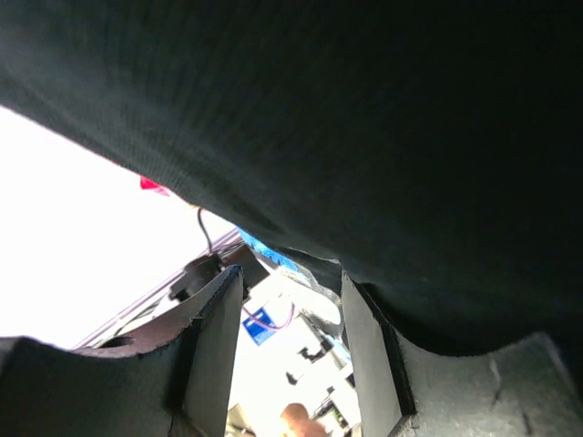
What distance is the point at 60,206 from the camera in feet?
2.127

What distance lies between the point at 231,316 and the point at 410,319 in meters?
0.061

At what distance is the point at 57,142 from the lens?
1.929 feet

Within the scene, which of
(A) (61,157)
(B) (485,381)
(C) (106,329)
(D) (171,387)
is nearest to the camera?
(B) (485,381)

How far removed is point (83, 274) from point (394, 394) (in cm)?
83.6

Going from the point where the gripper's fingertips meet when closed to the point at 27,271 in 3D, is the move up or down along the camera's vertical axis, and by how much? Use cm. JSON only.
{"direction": "down", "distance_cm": 7.7}

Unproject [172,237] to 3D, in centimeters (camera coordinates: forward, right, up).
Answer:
(82.7, -28.4, -3.4)

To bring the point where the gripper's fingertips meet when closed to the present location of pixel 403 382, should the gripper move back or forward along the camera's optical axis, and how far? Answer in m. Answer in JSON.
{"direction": "back", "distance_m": 0.080}

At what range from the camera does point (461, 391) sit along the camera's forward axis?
50 millimetres

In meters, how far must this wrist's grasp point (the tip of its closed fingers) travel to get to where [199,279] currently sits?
0.374

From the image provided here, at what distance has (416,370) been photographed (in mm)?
61

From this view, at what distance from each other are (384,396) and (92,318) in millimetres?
922

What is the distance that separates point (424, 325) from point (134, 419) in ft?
0.199

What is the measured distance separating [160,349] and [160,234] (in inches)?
31.29

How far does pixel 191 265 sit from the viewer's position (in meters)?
0.500

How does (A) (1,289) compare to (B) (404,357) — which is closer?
(B) (404,357)

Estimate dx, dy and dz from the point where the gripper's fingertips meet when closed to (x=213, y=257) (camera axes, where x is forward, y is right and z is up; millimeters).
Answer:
(366, -116, -31)

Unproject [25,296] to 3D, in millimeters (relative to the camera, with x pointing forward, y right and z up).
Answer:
(713, -546, -150)

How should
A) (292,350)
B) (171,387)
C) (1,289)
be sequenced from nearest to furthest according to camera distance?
(171,387) < (1,289) < (292,350)

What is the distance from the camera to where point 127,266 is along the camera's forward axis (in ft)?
2.638

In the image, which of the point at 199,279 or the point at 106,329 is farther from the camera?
the point at 106,329

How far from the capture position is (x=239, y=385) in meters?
2.709

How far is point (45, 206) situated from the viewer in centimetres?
63.4

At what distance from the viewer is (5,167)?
56.6 centimetres

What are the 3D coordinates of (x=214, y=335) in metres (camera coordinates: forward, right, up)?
(0.097, -0.022, -0.031)

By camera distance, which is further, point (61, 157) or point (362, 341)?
point (61, 157)
